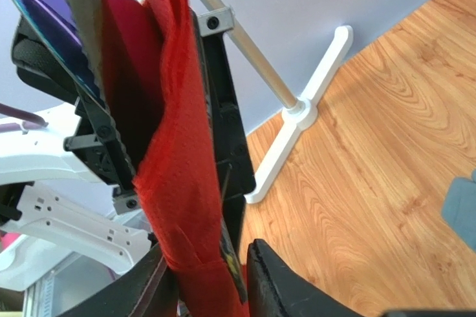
Best lateral move for the gripper to clear the iridescent blade at [38, 3]: right.
the on-screen vertical direction for getting the iridescent blade at [38, 3] to the roll at [188, 188] is down
In the image, the roll at [188, 188] is, relative to the iridescent blade at [38, 3], on the right.
